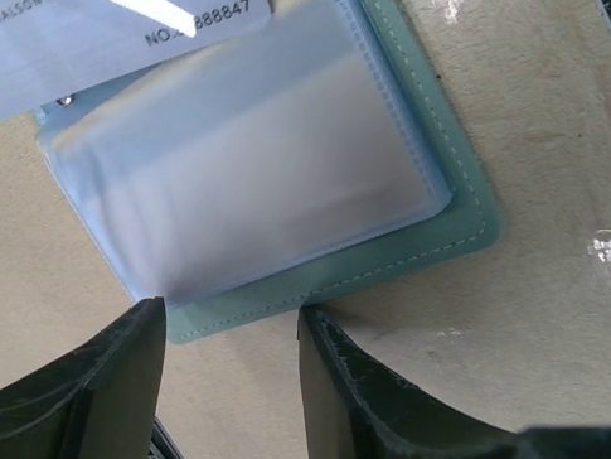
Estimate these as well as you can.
(1) What's the range from the camera to the teal card holder at pixel 462,220 in cm? Leave out the unit.
Solution: 12.2
(2) How far away does the silver credit card at pixel 96,30 sit from the point where this was shot in cm? Leave out the unit.
Solution: 11.2
(3) Tell me the depth offset from pixel 416,391 to pixel 13,228. In cm, please. Leave out the unit.
Solution: 9.2
